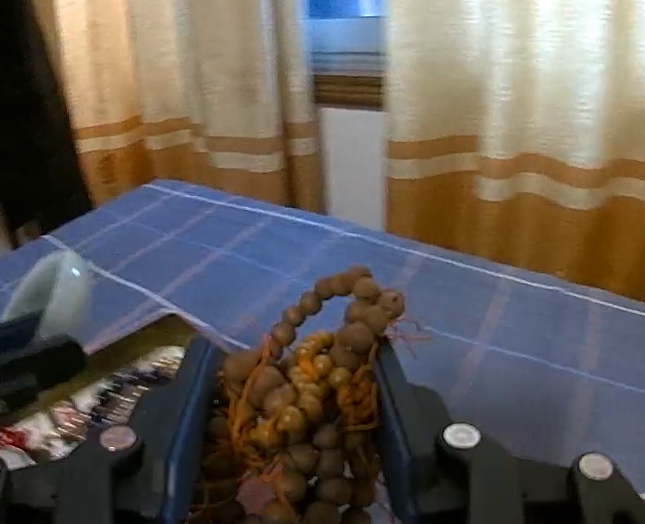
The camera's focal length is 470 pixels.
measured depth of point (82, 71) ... 0.968 meters
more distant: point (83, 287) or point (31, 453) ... point (31, 453)
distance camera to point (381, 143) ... 0.871 meters
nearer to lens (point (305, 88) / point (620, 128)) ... point (620, 128)
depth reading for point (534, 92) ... 0.593 meters
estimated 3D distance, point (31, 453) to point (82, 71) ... 1.022 meters
